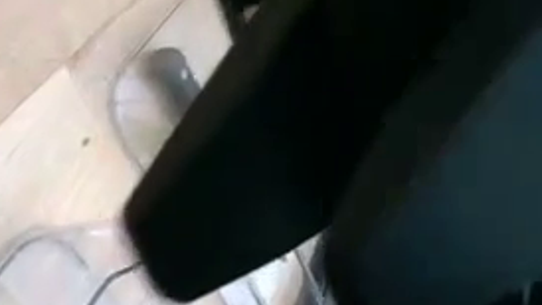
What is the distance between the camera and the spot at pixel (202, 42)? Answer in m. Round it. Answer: Around 0.44 metres
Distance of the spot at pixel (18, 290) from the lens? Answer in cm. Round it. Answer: Around 31 centimetres
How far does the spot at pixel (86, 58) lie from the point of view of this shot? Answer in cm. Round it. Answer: Around 36 centimetres
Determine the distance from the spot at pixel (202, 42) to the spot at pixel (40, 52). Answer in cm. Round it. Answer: Around 13 centimetres
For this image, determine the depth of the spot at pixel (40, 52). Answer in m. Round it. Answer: Around 0.33 metres
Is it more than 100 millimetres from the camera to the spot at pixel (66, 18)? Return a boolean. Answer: True
